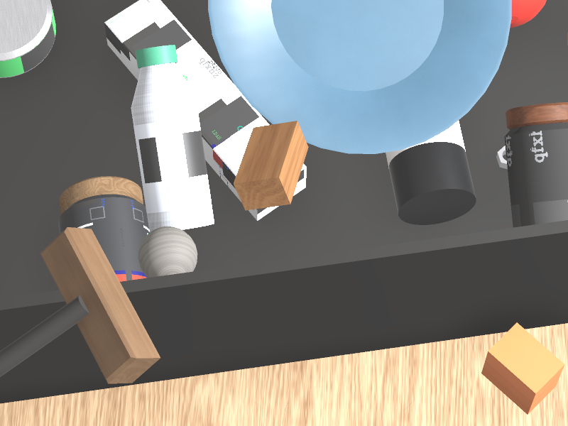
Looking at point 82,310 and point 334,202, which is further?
point 334,202

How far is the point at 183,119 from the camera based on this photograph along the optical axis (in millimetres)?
1321

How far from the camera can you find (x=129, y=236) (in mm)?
1321

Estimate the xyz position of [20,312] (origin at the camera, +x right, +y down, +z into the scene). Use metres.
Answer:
(-0.173, 0.065, 1.190)

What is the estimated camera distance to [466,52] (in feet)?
4.389

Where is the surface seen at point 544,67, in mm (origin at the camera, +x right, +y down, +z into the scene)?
(210, -118, 1459)

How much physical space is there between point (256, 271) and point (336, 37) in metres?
0.223

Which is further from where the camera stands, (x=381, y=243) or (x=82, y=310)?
(x=381, y=243)

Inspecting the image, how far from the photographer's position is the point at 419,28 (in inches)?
52.83

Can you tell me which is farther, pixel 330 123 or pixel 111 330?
pixel 330 123

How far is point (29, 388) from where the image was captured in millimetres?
1314

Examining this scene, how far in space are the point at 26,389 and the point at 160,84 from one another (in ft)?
0.797

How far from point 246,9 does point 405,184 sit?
0.178 metres

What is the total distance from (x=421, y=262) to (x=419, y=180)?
14.4cm

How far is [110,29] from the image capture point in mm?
1430

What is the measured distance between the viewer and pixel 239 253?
1.385 metres

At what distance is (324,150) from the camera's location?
142.4 centimetres
